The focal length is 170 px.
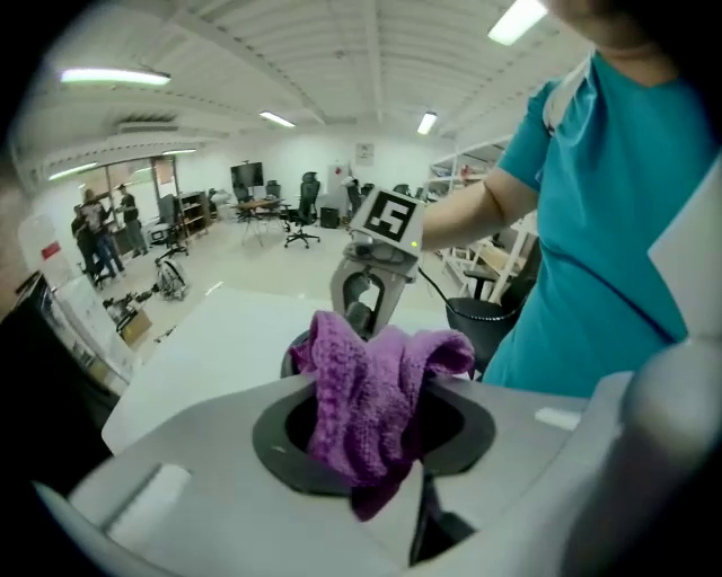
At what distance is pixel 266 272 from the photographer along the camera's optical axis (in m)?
2.206

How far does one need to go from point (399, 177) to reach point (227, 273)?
14.402 feet

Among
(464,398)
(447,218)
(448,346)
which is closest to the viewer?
(464,398)

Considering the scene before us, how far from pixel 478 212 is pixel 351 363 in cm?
32.3

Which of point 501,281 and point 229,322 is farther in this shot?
point 501,281

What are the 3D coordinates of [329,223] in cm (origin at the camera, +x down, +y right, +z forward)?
(-150.7, -81.5, 395.0)

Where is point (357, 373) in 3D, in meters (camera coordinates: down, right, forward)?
(0.047, -0.003, 0.085)

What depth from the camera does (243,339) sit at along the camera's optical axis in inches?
15.18

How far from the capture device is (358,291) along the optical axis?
0.248m

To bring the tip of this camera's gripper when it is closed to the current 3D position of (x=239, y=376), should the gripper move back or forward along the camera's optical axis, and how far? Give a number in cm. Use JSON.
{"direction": "forward", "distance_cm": 19.3}

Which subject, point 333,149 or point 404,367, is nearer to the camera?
point 404,367

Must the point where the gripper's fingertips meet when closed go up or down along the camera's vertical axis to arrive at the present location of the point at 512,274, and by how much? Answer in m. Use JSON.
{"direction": "up", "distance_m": 0.157}

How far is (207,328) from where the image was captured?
38.6 centimetres

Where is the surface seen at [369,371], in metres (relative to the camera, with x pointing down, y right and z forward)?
(0.048, 0.003, 0.088)

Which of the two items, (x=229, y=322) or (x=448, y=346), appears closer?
(x=448, y=346)

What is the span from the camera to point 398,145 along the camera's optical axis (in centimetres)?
359.7

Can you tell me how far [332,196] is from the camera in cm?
397.4

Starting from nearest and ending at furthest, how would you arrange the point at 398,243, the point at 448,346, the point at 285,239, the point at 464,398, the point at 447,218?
the point at 464,398, the point at 448,346, the point at 398,243, the point at 447,218, the point at 285,239

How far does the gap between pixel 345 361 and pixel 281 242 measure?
3.422 metres

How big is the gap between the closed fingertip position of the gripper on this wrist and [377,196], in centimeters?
18.7

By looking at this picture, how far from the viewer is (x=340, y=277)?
225mm

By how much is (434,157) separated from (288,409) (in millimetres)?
5391

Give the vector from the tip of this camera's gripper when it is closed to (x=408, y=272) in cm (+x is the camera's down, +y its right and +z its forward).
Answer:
(-7.1, 5.1, 10.6)

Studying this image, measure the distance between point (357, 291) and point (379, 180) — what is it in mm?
4691

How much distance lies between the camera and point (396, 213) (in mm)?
194

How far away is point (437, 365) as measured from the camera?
98 mm

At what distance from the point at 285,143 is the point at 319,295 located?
4458 millimetres
